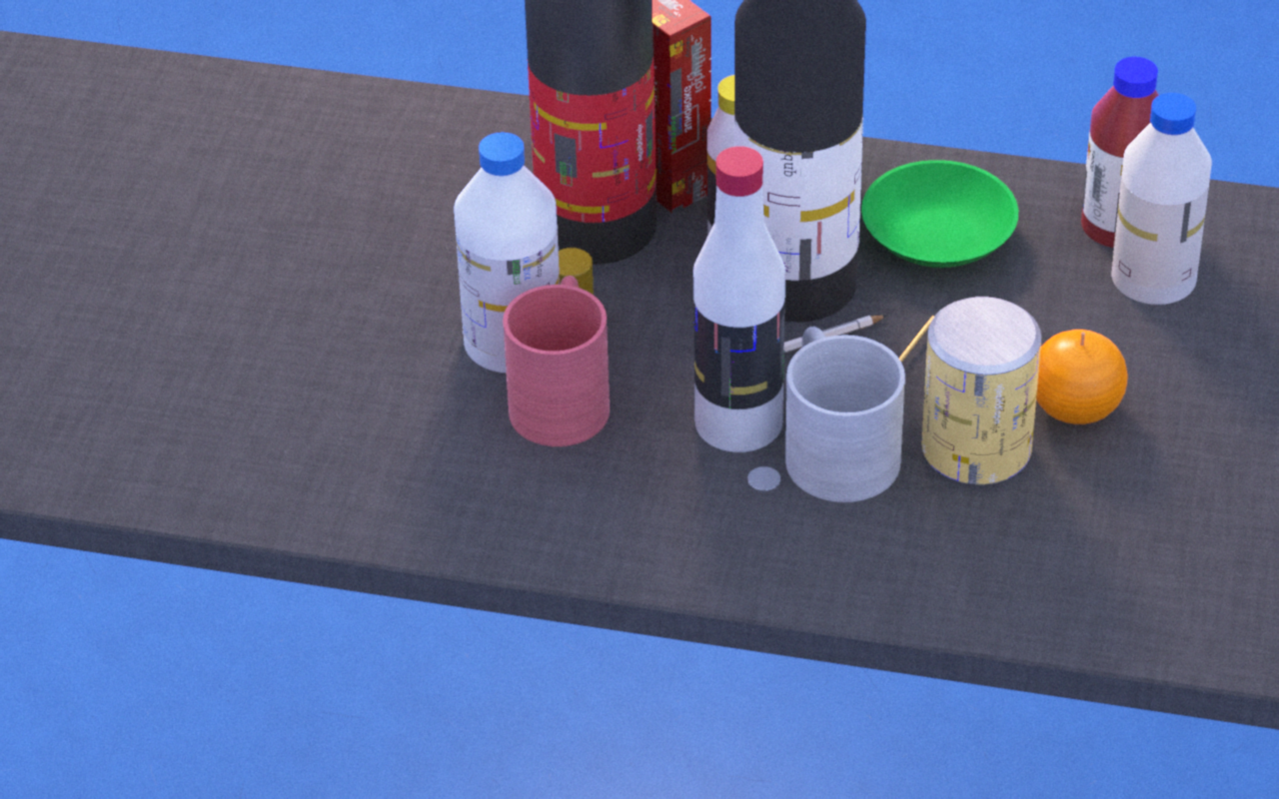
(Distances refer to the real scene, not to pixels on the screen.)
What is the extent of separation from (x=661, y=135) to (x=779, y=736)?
684mm

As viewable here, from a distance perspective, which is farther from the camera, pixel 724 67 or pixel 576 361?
pixel 724 67

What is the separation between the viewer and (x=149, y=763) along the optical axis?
9.451 feet

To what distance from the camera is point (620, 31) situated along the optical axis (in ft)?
7.474

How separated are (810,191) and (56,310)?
0.548 metres

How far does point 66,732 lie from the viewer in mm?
2907

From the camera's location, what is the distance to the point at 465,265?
2.286m

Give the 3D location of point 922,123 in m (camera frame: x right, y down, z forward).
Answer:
(0.294, -0.287, 3.487)

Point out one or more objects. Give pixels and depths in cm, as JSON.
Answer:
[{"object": "coin", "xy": [763, 478], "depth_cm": 225.3}, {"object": "bottle", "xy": [738, 315], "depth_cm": 218.8}]

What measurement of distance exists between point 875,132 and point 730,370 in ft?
4.246

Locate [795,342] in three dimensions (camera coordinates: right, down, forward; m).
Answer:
(0.109, -0.040, 2.343)

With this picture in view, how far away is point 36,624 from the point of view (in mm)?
3000

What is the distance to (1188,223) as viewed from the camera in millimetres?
2327

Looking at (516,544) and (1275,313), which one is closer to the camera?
(516,544)

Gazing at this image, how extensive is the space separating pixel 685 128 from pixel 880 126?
1.101 meters

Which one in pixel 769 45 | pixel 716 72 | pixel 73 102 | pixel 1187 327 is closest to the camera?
pixel 769 45

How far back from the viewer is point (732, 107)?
234.2 cm

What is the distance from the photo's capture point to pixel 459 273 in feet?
7.574
